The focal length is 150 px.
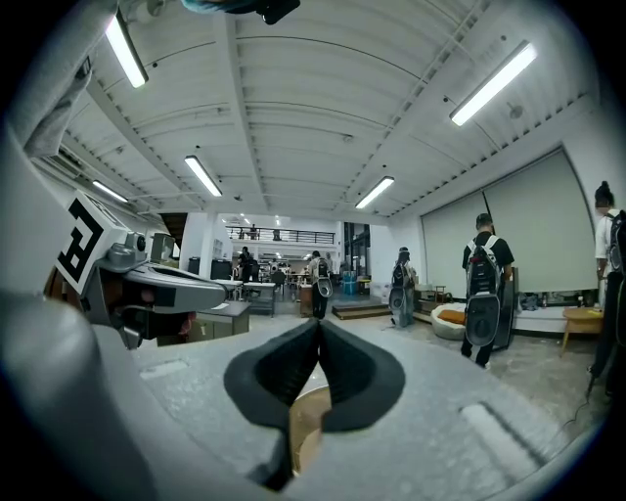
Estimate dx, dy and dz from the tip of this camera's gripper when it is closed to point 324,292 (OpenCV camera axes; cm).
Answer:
(15.1, 99.5, 318.5)

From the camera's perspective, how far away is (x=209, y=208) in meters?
3.715

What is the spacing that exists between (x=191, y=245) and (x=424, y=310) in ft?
22.231

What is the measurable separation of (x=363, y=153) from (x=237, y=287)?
159.20 inches

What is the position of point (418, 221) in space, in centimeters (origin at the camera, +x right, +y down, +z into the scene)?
(283.2, -70.4, 367.3)

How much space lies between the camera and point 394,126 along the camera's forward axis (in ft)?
5.006

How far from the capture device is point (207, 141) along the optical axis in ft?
5.459

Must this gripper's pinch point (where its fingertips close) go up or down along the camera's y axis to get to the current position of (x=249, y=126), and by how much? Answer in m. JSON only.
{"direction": "up", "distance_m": 1.681}

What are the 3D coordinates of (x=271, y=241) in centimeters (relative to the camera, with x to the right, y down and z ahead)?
(-210.3, -24.1, 646.7)

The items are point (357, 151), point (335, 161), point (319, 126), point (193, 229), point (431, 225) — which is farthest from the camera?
point (193, 229)

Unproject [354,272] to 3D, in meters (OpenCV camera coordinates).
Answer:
(1.559, 1.109, 6.115)

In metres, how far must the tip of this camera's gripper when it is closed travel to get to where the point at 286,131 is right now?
2.361

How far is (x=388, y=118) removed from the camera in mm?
1437

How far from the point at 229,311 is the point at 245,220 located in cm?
605.3

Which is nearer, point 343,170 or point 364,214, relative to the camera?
point 343,170

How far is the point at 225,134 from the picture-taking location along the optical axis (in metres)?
1.619

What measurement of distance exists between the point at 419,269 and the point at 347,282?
118.26 inches

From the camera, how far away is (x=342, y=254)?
7.072m

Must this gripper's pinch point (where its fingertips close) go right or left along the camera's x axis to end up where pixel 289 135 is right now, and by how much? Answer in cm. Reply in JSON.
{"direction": "left", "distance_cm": 41.0}

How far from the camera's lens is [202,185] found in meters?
2.814

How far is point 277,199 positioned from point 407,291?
375.6 cm

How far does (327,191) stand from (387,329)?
3.317 m

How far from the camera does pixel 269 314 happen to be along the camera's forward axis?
358.8 cm

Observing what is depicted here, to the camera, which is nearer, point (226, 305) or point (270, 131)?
point (226, 305)

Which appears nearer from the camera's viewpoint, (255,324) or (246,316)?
(246,316)

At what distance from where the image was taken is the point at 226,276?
3690 millimetres

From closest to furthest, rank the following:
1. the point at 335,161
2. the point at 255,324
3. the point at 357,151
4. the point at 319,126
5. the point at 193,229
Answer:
the point at 319,126
the point at 357,151
the point at 335,161
the point at 255,324
the point at 193,229
